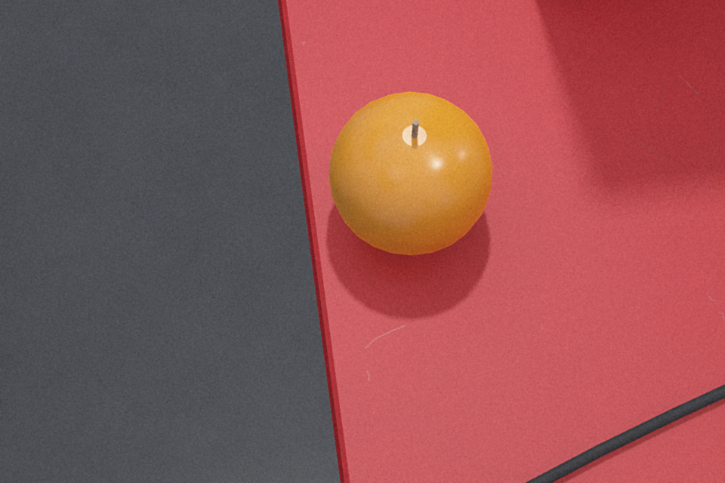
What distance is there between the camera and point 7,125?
1.738 m

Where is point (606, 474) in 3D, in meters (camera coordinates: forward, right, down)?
(0.785, 0.095, 0.091)

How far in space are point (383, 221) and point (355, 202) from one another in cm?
1.4

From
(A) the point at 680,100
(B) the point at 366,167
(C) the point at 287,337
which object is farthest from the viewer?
(C) the point at 287,337

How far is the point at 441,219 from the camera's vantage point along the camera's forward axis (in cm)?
78.5

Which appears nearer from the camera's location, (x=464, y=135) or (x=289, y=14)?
(x=464, y=135)

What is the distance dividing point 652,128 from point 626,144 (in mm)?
14

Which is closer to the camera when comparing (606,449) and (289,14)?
(606,449)

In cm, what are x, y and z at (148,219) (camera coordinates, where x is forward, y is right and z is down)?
(170.1, -18.1, -1.9)

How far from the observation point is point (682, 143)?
85.4 cm

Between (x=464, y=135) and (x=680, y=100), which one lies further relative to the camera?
(x=680, y=100)

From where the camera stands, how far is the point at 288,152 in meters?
1.734

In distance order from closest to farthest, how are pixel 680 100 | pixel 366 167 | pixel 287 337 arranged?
1. pixel 366 167
2. pixel 680 100
3. pixel 287 337

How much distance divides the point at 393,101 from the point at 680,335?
150 mm

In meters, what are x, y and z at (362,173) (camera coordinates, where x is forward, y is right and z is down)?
(0.783, 0.000, -0.026)

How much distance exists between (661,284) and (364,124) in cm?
14.1

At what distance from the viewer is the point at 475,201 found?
2.597 ft

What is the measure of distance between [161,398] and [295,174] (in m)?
0.233

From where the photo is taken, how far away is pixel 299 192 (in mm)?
1716

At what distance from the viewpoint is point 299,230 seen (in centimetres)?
170.0

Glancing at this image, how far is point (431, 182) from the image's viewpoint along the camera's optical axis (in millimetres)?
778

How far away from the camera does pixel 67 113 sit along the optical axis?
1.745m

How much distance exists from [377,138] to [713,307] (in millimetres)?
156
